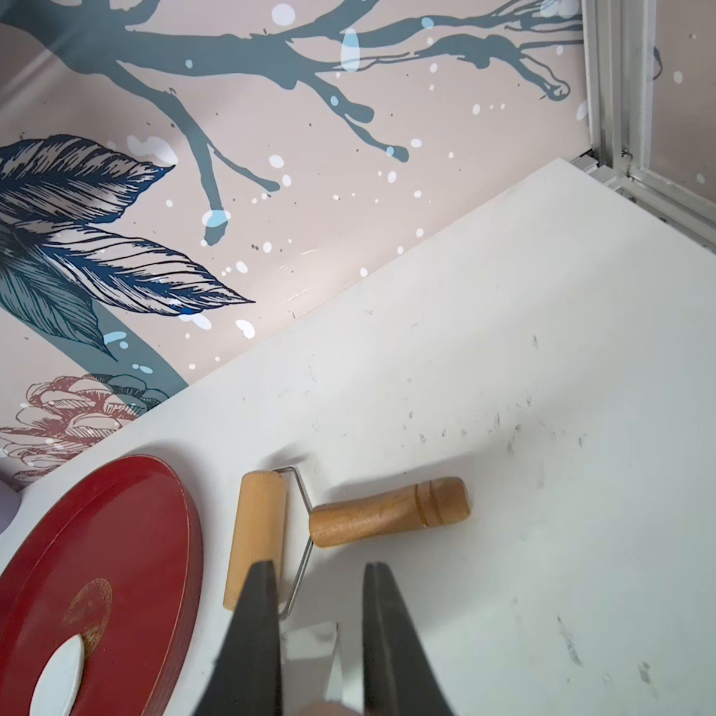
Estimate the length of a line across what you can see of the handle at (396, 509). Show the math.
Actual size ≈ 11.6 cm
Edges: (309, 526), (468, 496)
Size in the image = √((468 - 309)² + (526 - 496)²) = 162 px
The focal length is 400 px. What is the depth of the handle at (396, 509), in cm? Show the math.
Distance = focal length · actual size / size in the image = 400 · 11.6 / 162 = 28.6 cm
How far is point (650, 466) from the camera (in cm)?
24.6
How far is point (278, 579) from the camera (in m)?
0.313
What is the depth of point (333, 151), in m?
0.422
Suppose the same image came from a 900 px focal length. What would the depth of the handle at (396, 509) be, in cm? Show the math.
Distance = focal length · actual size / size in the image = 900 · 11.6 / 162 = 64.4 cm
